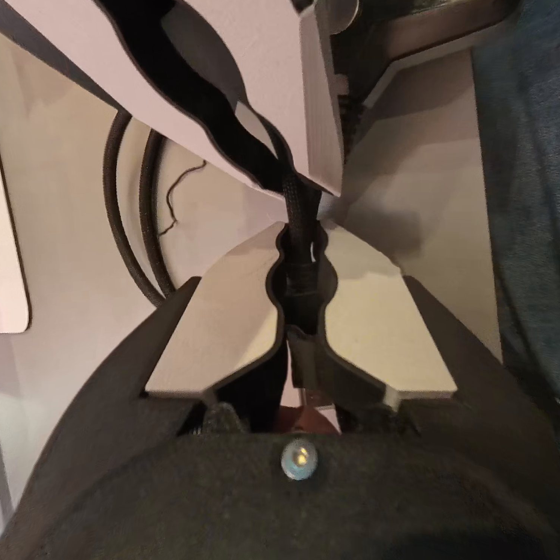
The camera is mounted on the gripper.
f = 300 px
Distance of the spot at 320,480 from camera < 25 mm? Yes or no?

no

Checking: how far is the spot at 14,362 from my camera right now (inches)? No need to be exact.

around 15 in

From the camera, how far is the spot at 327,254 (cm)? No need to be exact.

around 10 cm

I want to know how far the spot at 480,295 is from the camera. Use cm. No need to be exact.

around 11 cm

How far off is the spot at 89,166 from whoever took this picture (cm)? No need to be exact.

around 24 cm

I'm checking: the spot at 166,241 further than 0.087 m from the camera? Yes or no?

yes

